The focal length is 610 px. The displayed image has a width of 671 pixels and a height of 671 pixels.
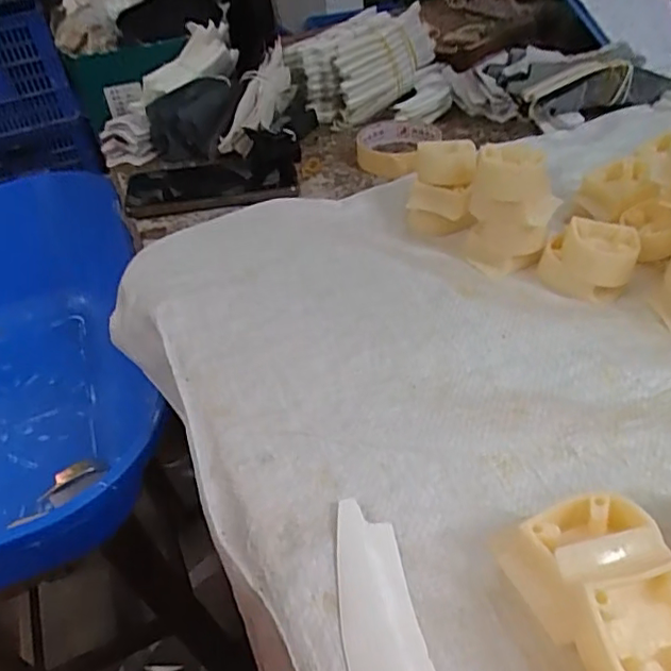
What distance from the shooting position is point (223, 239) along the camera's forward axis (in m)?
0.51

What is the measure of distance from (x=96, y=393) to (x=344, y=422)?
0.50 meters

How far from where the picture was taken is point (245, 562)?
1.006ft

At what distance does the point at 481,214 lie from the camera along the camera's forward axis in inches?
17.87

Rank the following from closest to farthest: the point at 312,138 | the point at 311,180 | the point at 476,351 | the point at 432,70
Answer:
the point at 476,351, the point at 311,180, the point at 312,138, the point at 432,70

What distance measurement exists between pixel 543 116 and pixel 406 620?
0.56m

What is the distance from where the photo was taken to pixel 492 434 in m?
0.34

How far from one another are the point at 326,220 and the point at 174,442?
0.82 metres

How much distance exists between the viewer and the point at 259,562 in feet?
0.99

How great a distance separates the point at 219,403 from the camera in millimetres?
375

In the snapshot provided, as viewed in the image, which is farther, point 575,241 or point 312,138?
point 312,138

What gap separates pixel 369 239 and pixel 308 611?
1.028ft

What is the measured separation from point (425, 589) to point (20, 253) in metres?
0.80

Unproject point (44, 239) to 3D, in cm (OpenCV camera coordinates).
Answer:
(-40.9, -13.4, 85.7)

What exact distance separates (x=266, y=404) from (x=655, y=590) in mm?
223

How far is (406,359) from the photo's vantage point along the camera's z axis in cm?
39.7

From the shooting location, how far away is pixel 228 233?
51.1cm

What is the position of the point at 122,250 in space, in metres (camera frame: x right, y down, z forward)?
(-0.274, -0.110, 0.785)

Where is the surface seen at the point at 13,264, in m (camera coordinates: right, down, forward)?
(-0.458, -0.101, 0.868)

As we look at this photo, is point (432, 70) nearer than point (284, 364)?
No

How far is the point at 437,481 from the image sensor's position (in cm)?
32.4

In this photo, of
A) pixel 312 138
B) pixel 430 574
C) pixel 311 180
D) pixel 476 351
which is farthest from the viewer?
pixel 312 138

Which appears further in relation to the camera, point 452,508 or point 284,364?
point 284,364
